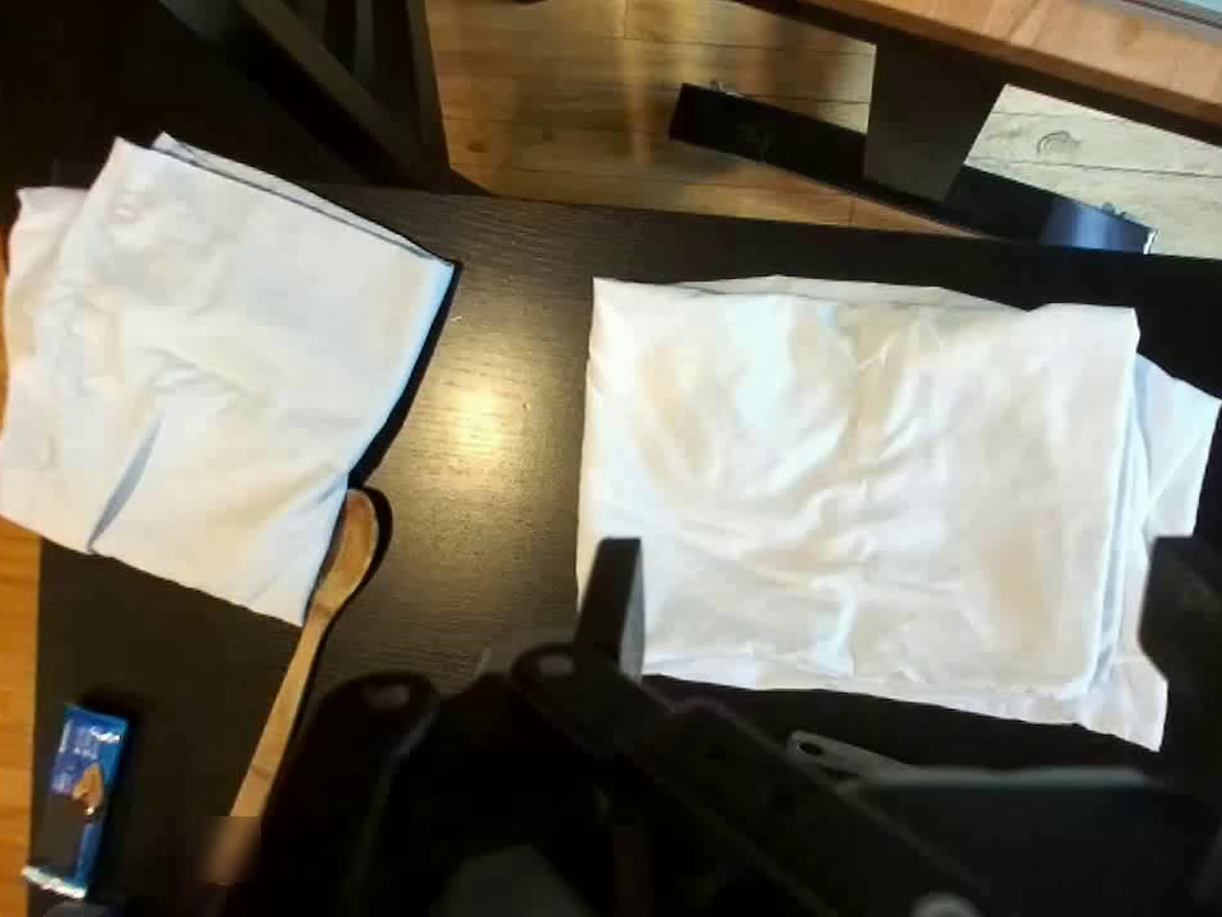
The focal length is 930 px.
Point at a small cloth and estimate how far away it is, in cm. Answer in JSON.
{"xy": [220, 310], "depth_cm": 60.5}
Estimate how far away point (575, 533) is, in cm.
62.2
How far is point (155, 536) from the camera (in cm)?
63.1
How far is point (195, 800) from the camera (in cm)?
66.3
